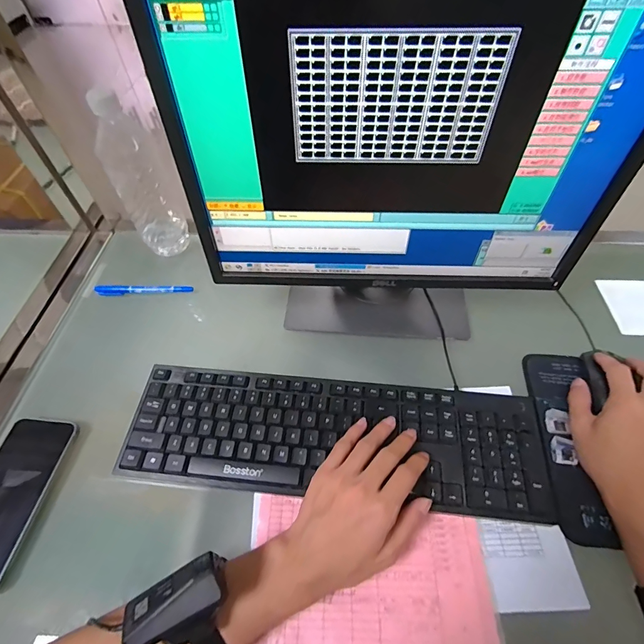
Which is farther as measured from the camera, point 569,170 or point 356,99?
point 569,170

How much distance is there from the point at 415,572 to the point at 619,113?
16.48 inches

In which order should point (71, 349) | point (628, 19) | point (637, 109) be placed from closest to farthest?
point (628, 19), point (637, 109), point (71, 349)

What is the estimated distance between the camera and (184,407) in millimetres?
405

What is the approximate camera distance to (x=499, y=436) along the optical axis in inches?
14.96

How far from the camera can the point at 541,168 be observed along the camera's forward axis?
1.059 feet

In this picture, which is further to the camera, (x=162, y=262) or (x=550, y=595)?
(x=162, y=262)

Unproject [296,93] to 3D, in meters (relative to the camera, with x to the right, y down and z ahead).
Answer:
(-0.020, -0.178, 0.285)

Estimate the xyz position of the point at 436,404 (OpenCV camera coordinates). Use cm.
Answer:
(12.6, 9.0, 40.0)

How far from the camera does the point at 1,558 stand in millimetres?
336

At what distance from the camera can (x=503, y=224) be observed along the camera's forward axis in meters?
0.366

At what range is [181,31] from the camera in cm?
25.9

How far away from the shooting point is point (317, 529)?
30.8cm

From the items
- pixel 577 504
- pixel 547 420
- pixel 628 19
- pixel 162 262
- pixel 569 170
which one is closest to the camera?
pixel 628 19

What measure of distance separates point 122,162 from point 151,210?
0.270 feet

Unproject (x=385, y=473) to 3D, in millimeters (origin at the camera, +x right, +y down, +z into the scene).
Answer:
(57, 135, 327)

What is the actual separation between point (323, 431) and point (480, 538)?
17.8 cm

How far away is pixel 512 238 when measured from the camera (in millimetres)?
378

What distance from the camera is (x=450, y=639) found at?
0.989 ft

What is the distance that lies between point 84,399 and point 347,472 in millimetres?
418

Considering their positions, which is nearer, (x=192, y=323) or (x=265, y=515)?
(x=265, y=515)

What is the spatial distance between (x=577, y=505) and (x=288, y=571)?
0.284 m

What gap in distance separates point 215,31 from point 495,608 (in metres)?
0.508
